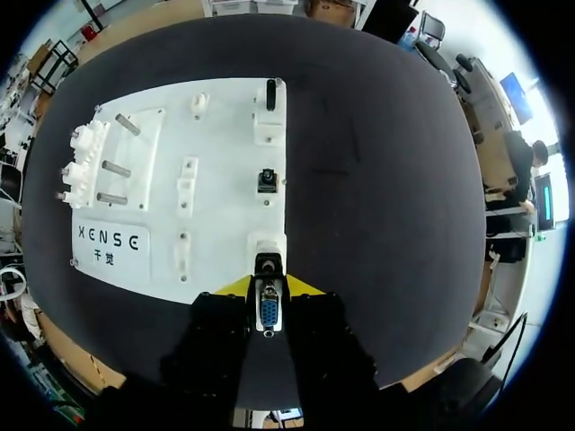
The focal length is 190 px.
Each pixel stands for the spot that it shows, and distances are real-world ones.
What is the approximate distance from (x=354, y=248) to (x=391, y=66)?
0.325m

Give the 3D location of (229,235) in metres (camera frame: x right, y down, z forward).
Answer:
(-0.043, 0.024, 0.170)

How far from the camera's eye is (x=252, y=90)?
18.4 cm

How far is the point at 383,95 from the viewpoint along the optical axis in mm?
210

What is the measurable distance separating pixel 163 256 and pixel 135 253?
0.120 feet

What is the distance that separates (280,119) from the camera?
0.161 meters

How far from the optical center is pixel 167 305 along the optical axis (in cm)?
16.2

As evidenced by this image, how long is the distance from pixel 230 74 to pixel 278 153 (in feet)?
0.436

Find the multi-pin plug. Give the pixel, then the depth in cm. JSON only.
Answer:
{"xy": [267, 312], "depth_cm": 8.8}

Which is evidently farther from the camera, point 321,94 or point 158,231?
point 321,94

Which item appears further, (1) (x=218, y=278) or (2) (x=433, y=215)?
(2) (x=433, y=215)

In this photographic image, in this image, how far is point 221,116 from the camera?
0.584 ft

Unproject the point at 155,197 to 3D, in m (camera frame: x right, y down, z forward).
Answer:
(-0.123, -0.013, 0.166)

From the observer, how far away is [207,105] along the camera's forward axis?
0.585 feet

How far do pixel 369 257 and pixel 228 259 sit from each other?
0.483 feet

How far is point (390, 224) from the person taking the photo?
0.192 meters

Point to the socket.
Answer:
(267, 245)

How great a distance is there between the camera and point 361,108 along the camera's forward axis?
7.98 inches
